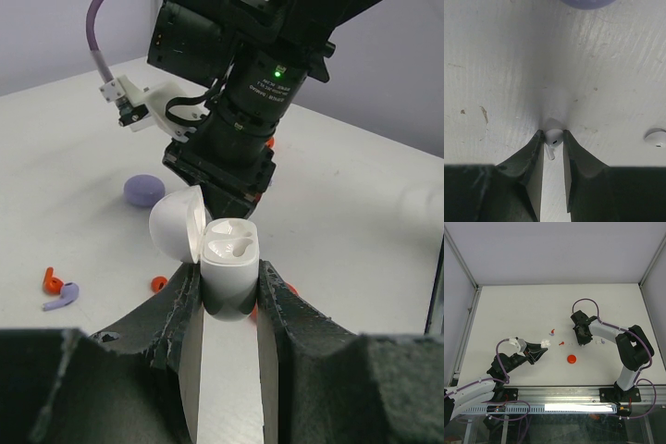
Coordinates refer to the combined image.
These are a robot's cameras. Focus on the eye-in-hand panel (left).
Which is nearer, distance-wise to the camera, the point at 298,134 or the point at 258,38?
the point at 258,38

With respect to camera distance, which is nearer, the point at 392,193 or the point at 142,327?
the point at 142,327

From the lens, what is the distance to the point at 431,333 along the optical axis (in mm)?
354

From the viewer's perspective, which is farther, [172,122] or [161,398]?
[172,122]

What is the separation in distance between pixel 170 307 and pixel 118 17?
0.84 metres

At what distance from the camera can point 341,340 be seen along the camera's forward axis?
6.8 centimetres

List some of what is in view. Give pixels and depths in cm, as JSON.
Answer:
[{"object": "white charging case", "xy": [230, 263], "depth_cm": 11.8}, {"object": "red earbud", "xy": [52, 279], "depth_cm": 33.2}, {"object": "purple puck", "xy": [144, 190], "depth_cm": 43.6}, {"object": "purple earbud", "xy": [62, 296], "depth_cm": 32.5}]

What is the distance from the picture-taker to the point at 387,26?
2.063 feet

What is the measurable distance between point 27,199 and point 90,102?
279mm

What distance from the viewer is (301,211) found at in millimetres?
474

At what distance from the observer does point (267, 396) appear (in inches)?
3.81

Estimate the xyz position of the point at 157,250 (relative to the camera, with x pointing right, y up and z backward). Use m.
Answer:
(-0.068, -0.031, -0.389)

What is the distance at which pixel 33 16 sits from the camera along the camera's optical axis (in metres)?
0.62

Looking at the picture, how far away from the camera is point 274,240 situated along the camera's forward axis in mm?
425

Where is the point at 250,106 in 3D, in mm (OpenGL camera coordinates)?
(23, 92, -289)

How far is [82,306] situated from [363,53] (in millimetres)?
651

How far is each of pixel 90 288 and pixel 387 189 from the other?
0.44 metres

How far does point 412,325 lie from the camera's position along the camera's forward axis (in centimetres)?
35.5
